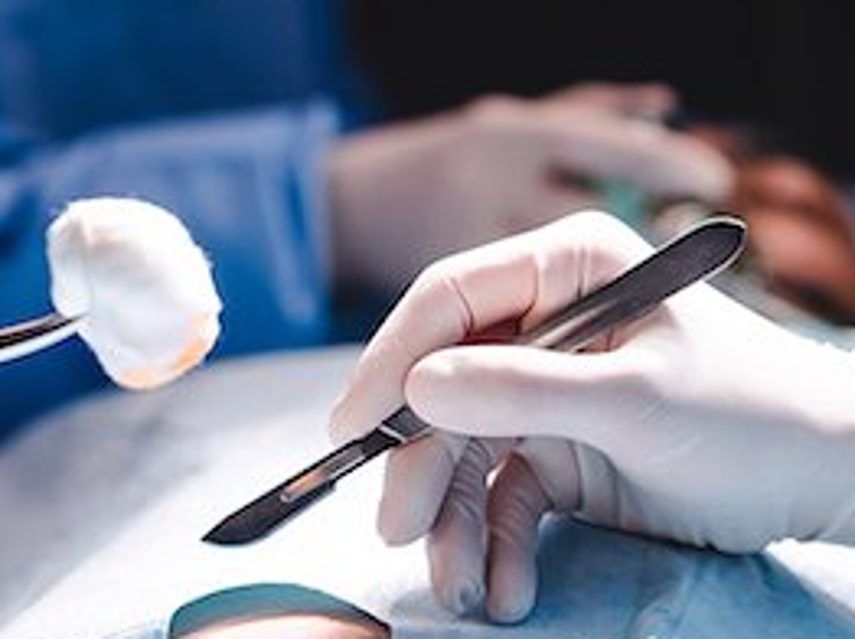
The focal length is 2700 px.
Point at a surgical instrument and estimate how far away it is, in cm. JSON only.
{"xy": [549, 334], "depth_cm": 67.6}
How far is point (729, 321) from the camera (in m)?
0.691
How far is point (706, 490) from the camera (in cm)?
68.6
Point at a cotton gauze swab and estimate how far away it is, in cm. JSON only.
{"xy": [135, 288], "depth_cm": 60.5}
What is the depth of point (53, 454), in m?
0.893
